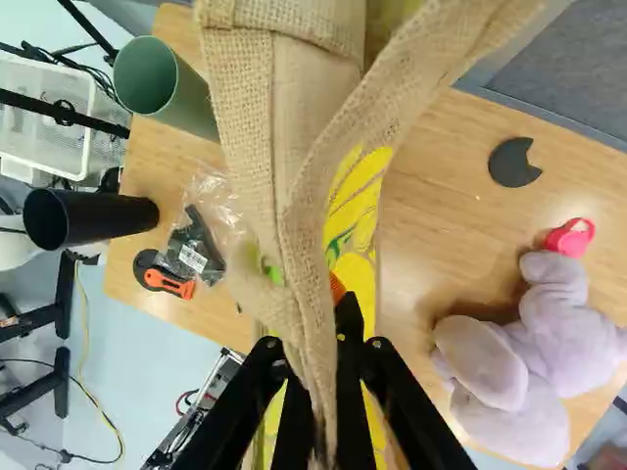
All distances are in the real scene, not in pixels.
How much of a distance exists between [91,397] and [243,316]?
6.352 feet

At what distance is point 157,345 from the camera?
4.496ft

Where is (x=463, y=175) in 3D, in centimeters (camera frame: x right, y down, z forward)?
(23.3, -11.3, 38.5)

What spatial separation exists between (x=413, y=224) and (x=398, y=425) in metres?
0.351

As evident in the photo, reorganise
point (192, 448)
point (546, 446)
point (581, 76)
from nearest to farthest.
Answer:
1. point (192, 448)
2. point (546, 446)
3. point (581, 76)

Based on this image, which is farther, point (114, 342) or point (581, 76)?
point (114, 342)

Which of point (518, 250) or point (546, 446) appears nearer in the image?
point (546, 446)

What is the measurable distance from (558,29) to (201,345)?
1.664m

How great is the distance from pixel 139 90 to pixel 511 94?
1.865 feet

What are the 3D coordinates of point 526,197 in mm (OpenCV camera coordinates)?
(333, -76, 378)

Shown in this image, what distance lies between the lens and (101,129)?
437 mm

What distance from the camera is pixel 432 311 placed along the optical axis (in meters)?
0.429

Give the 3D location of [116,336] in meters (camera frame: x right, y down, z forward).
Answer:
(-1.263, 0.566, 1.403)

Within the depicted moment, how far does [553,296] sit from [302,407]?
0.413 m

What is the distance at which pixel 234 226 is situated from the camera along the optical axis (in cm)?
44.8

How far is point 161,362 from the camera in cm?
138.7

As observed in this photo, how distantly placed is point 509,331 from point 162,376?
1770 mm

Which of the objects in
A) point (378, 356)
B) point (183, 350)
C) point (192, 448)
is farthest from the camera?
point (183, 350)

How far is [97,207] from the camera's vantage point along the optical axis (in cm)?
34.7

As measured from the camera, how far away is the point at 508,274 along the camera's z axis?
1.317 feet

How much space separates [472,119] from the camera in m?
0.370

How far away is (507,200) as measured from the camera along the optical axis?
1.255 feet

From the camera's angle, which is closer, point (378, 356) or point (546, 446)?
point (378, 356)
